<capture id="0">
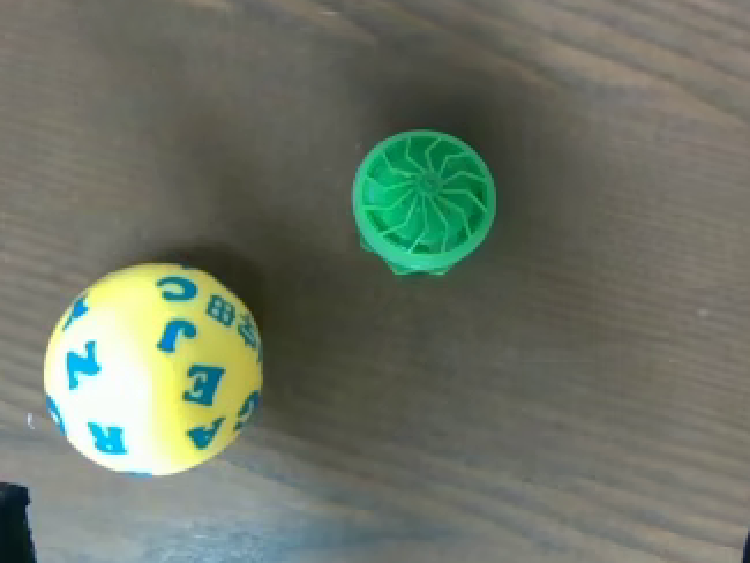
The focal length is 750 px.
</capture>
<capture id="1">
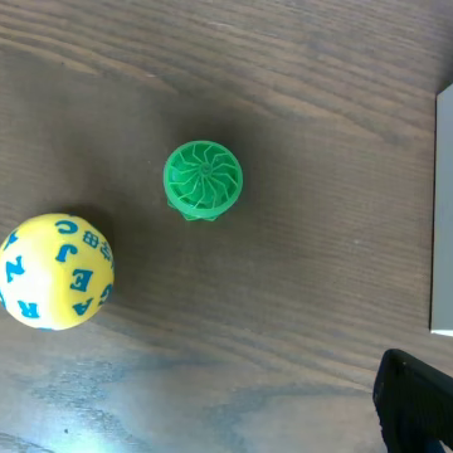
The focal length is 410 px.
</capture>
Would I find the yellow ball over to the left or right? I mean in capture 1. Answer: left
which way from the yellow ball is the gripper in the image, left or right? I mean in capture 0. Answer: right
